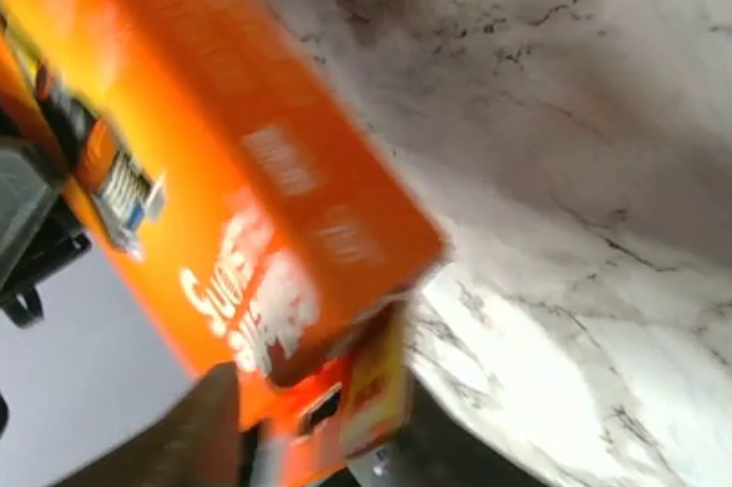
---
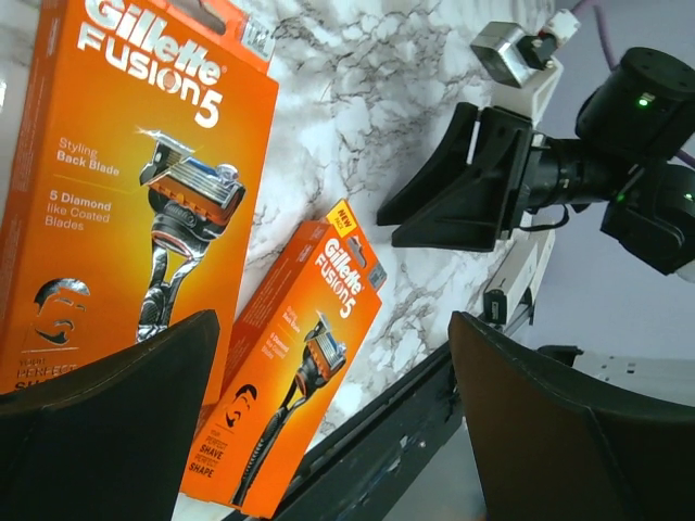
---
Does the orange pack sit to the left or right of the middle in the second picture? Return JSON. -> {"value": "left"}
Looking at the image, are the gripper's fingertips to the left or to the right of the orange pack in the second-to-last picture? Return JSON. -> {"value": "right"}
